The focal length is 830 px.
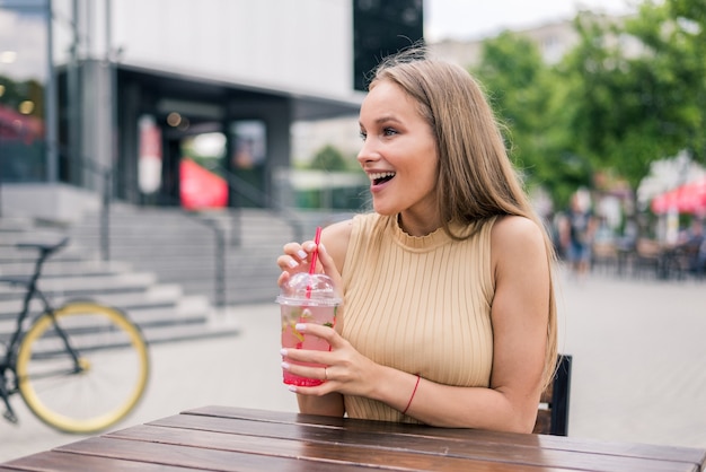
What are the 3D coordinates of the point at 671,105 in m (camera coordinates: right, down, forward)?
(8.38, -3.43, 21.89)

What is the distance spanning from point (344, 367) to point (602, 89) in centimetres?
2236

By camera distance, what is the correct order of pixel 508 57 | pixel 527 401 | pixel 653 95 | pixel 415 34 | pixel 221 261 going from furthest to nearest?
pixel 508 57 → pixel 653 95 → pixel 221 261 → pixel 415 34 → pixel 527 401

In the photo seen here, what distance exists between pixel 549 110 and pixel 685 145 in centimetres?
1215

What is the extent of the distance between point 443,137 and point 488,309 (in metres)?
0.44

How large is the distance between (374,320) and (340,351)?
0.32 meters

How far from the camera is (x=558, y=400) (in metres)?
2.56

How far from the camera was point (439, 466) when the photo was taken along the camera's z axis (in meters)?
1.63

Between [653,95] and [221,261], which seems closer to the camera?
[221,261]

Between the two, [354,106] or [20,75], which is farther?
[354,106]

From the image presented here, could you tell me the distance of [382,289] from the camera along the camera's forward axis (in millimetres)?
2182

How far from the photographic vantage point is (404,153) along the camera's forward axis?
203 cm

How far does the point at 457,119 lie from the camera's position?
6.76 ft

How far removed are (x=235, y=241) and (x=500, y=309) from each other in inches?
532

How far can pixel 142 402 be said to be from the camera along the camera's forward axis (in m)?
6.46

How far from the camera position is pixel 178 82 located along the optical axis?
1977cm

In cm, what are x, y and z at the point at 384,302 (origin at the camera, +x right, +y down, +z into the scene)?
(8, 17, 215)

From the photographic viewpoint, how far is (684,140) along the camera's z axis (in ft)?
72.4

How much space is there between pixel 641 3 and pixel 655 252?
7021 millimetres

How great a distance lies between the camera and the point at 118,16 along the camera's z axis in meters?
16.9

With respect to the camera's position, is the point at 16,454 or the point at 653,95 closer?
the point at 16,454

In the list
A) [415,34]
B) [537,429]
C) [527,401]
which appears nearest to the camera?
[527,401]

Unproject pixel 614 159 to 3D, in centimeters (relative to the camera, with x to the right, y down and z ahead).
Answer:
(720, -210, 2297)
